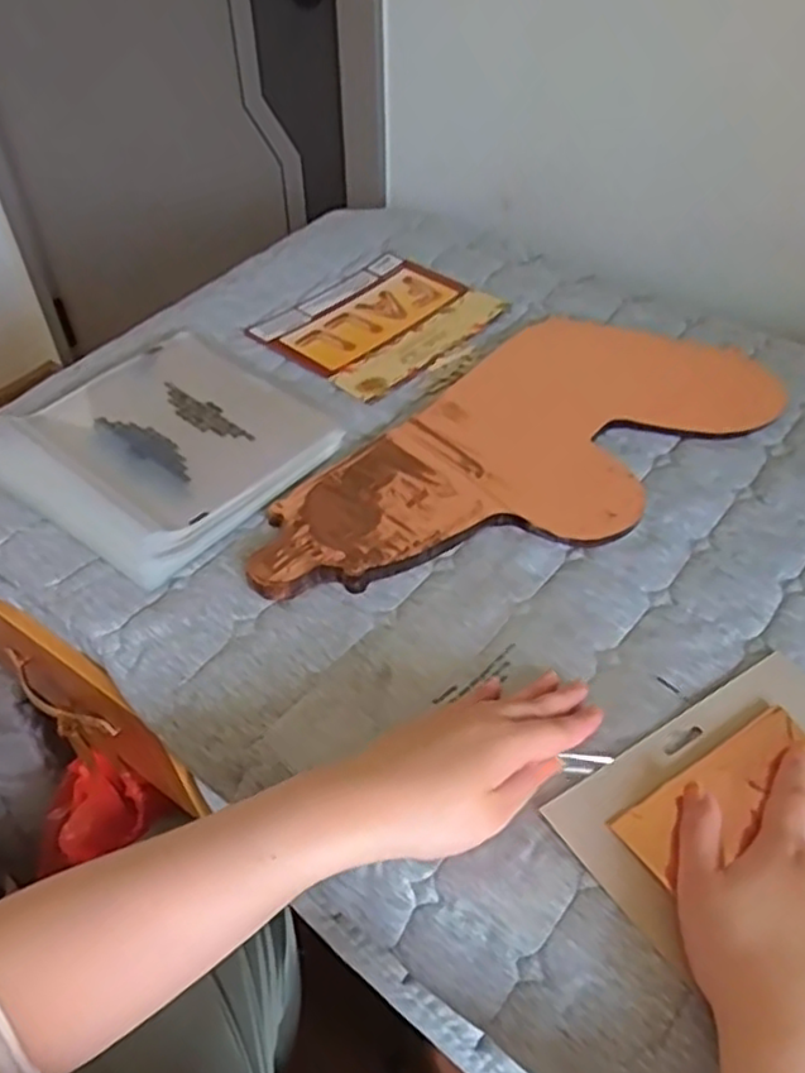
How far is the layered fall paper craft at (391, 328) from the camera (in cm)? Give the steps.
Endpoints: (247, 335), (504, 305)
True span ≈ 24.1 cm
Span in the image = √((504 - 247)² + (335 - 305)²) = 259 px
Focal length ≈ 800 px
Distance = focal length · true span / span in the image = 800 · 24.1 / 259 = 74.4 cm
